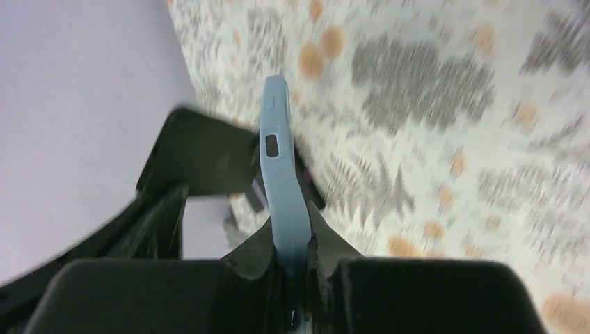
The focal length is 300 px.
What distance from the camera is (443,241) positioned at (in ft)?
0.948

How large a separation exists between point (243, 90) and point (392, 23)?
0.278 m

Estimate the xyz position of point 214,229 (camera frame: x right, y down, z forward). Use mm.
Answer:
(-226, 162, 817)

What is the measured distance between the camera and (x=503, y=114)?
211 millimetres

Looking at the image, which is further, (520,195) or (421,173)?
(421,173)

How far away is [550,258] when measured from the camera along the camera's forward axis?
221mm

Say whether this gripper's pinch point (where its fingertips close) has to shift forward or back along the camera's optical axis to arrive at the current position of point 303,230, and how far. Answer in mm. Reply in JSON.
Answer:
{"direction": "back", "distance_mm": 53}

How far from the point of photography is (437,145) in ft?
0.846

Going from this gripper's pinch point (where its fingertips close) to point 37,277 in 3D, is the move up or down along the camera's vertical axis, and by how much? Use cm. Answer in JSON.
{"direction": "down", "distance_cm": 4.5}

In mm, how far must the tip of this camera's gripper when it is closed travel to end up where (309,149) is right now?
253

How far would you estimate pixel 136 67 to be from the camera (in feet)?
2.136

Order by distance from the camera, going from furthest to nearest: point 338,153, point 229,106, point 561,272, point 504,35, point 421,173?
1. point 229,106
2. point 338,153
3. point 421,173
4. point 561,272
5. point 504,35

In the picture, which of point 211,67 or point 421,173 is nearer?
point 421,173

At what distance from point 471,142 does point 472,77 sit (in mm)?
50

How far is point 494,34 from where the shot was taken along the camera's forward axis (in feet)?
0.647

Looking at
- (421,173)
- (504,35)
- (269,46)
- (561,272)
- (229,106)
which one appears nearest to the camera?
(504,35)

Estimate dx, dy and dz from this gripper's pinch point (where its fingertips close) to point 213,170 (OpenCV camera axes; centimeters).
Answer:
(-6.7, -1.9, 9.2)

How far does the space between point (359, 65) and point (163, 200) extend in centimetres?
21.1

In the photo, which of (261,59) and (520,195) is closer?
(520,195)

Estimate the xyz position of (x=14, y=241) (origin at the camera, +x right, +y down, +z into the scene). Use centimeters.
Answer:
(-53.5, 13.5, 56.3)

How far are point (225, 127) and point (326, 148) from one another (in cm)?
16.5

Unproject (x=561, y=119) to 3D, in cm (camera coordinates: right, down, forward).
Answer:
(16.6, -3.2, 18.7)

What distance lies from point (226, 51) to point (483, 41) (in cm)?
37.0

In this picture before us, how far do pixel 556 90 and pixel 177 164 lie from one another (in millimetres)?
250

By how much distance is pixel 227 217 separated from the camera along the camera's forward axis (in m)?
0.826

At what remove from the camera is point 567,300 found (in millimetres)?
224

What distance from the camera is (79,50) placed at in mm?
587
